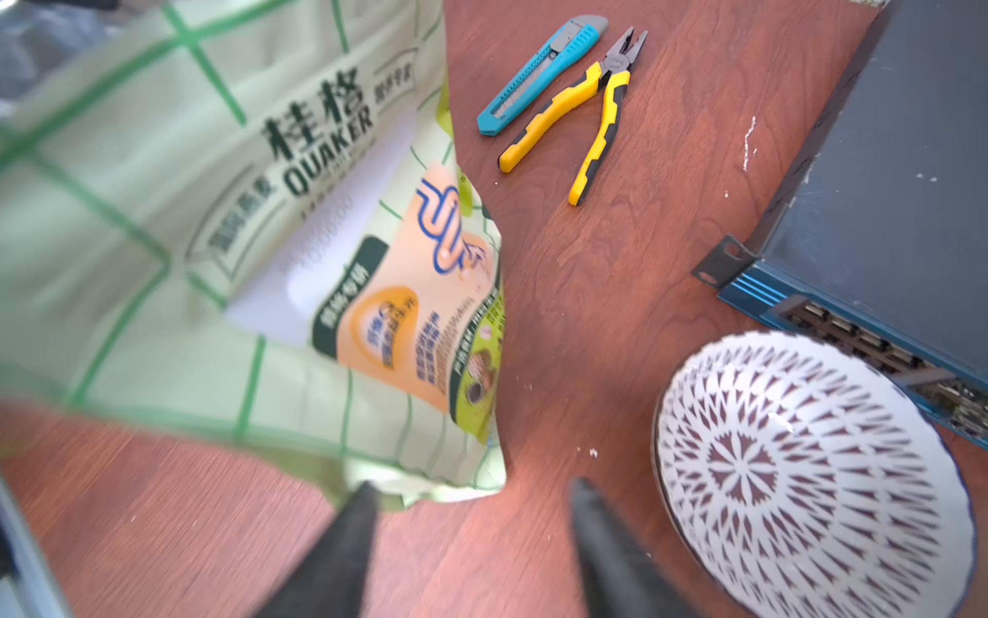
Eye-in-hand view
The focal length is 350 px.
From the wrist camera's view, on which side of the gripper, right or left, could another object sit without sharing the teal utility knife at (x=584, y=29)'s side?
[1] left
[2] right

[1]

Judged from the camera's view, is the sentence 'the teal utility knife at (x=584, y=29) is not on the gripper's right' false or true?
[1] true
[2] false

[2]

